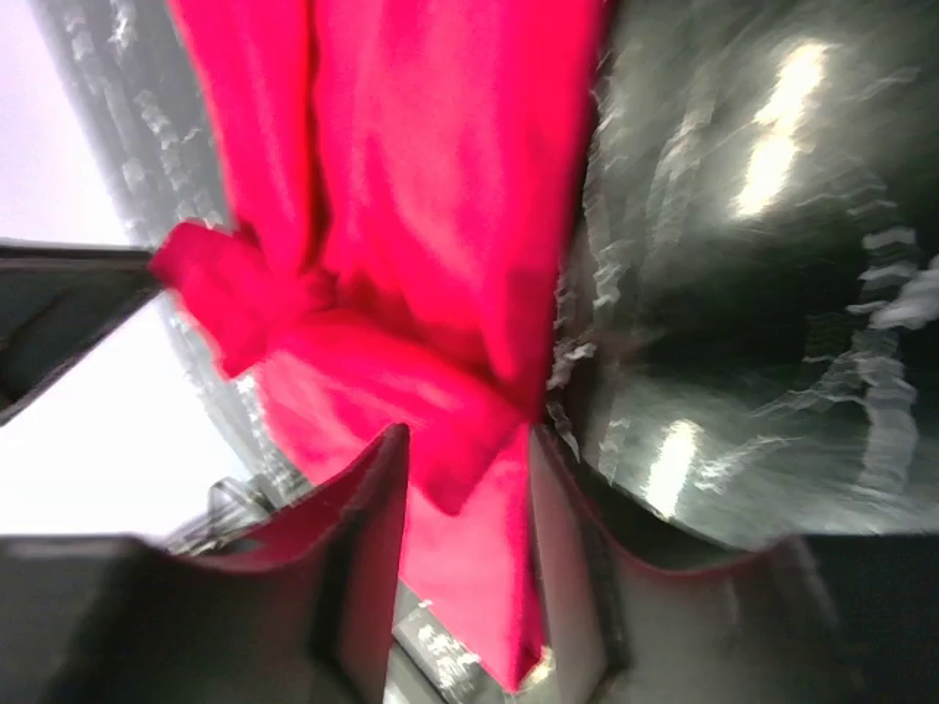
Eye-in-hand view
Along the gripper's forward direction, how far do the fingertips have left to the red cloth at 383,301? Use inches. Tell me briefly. 2.4 inches from the fingertips.
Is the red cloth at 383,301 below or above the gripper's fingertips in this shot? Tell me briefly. In the shot, the red cloth at 383,301 is above the gripper's fingertips.
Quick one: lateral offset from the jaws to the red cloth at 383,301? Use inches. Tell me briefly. 1.2 inches left or so.
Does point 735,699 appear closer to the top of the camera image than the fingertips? No.
